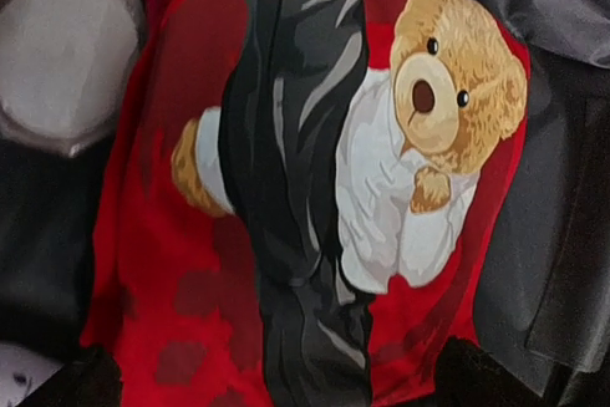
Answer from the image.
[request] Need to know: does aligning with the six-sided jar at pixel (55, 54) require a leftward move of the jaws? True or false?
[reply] True.
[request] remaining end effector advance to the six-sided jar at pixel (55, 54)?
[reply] Approximately 6.3 centimetres.
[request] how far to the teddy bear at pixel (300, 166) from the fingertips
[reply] Approximately 8.1 centimetres.
